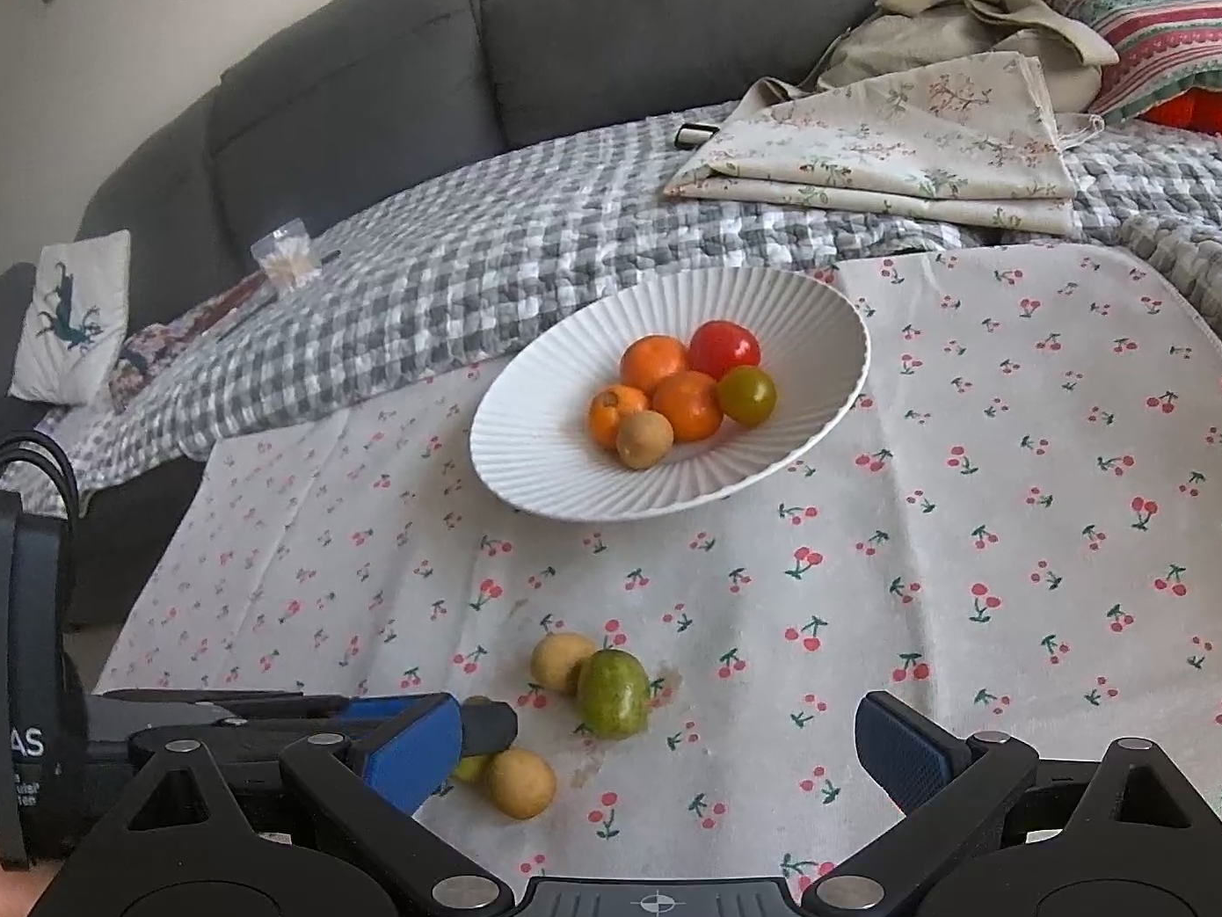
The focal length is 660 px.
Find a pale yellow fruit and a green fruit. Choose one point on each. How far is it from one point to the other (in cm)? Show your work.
Pale yellow fruit: pixel (519, 782), depth ≈ 22.5 cm
Green fruit: pixel (612, 695), depth ≈ 23.9 cm
Difference across the image ≈ 4.6 cm
Depth difference = 23.9 − 22.5 = 1.4 cm
Straight-line distance = √(difference across the image² + depth difference²) = √(4.6² + 1.4²) = 4.8 cm
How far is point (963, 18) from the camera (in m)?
0.47
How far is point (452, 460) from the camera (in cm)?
41.1
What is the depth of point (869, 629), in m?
0.24
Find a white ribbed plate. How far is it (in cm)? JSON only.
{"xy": [534, 453], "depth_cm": 34.6}
